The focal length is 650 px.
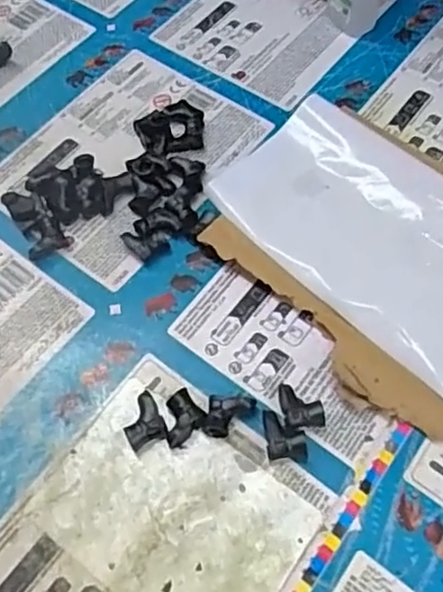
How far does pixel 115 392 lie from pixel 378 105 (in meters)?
0.21

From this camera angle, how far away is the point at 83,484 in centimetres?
27.7

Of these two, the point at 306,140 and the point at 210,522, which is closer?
the point at 210,522

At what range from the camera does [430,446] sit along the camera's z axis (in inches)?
10.82

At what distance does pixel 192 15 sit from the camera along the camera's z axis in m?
0.41

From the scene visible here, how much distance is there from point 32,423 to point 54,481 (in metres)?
0.03

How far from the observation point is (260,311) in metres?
0.31

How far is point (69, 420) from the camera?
29.0 centimetres

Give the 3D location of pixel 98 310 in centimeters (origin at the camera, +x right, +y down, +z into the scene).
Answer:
(-5.8, 0.6, 31.1)

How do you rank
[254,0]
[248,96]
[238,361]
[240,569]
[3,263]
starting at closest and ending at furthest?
1. [240,569]
2. [238,361]
3. [3,263]
4. [248,96]
5. [254,0]

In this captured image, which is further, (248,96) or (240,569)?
(248,96)

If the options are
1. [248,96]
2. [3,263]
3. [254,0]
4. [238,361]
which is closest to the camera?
[238,361]

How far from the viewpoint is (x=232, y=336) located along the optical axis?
30.3 centimetres

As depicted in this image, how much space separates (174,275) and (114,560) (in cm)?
12.5

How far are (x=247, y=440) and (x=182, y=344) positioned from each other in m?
0.05

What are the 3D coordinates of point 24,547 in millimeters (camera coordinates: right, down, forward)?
(-77, 98, 267)

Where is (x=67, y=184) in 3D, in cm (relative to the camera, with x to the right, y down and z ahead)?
(-8.0, -5.8, 33.3)

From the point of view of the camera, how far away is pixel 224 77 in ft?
1.25

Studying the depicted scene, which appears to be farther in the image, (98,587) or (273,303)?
(273,303)

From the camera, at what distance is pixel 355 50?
38.3cm

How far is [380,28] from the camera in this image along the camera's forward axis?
391mm

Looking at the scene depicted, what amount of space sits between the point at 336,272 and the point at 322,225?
0.085ft

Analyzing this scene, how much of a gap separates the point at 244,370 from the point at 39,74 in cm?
22.9
